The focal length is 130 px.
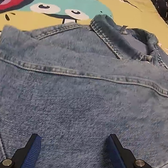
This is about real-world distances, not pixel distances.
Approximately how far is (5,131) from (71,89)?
0.087 meters

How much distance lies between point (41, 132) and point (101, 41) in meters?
0.210

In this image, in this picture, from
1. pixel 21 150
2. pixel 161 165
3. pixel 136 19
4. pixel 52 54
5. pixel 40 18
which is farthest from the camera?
pixel 136 19

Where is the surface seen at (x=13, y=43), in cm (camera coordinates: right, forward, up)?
(-10.6, 17.8, 6.6)

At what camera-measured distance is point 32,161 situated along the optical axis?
0.272 feet

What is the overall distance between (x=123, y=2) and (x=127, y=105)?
0.800m

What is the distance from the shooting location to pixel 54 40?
0.218 meters

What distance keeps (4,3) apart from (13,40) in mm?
271

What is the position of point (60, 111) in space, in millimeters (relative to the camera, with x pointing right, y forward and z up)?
(-24, 135, -28)

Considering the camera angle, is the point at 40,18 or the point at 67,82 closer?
the point at 67,82

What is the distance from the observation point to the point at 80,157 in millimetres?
109

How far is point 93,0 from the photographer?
51.6cm

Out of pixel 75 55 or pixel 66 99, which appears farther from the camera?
pixel 75 55

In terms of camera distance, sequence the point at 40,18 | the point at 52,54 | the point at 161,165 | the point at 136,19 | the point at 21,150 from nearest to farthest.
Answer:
the point at 21,150
the point at 161,165
the point at 52,54
the point at 40,18
the point at 136,19

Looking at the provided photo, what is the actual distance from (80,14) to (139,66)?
9.19 inches

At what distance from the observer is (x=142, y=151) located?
0.428 feet

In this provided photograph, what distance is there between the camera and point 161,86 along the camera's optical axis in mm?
200

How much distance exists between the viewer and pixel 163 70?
0.224 meters

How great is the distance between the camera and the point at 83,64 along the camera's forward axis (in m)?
0.193

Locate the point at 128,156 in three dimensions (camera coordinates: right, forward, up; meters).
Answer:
(0.033, 0.082, -0.051)

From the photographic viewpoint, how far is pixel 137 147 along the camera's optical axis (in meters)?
0.132

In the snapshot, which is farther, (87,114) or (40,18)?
(40,18)

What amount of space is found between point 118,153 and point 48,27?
243 millimetres
